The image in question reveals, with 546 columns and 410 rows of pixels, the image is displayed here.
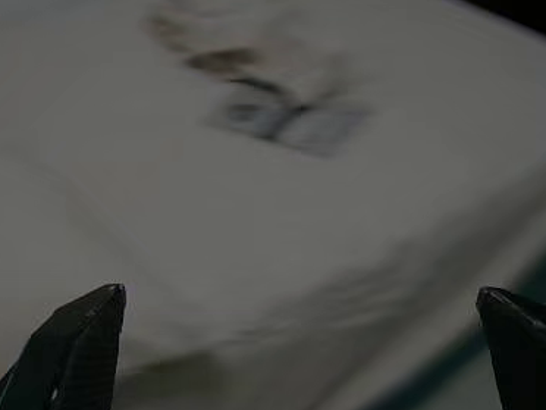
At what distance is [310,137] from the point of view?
80.6cm

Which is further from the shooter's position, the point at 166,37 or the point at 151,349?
the point at 166,37

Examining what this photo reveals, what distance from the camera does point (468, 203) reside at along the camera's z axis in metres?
0.76

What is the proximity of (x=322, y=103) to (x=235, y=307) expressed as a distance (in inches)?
15.67

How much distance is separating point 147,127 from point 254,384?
39.3 cm

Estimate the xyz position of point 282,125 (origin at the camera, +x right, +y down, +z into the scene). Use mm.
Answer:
(13, -108, 822)

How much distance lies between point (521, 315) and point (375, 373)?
64.3 centimetres

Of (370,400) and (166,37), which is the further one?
(166,37)

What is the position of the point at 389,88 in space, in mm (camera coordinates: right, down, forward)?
(171, -170, 890)

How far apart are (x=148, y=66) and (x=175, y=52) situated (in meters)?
0.06

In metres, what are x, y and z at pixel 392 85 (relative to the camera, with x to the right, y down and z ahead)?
(0.177, -0.176, 0.896)

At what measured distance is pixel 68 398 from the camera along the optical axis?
79 mm

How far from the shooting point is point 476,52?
964 millimetres

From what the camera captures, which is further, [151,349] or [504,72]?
[504,72]

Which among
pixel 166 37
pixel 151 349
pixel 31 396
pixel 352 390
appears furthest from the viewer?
pixel 166 37

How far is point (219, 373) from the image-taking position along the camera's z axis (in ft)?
1.80

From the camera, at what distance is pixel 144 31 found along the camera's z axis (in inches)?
39.95

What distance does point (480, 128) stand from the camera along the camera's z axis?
33.13 inches

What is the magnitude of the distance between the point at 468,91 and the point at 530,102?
88 mm

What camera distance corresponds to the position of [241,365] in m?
0.56

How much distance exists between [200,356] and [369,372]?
265 mm

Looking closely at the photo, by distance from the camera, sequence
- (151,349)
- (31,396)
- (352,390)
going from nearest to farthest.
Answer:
(31,396) → (151,349) → (352,390)

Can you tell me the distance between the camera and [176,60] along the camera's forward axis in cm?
94.2
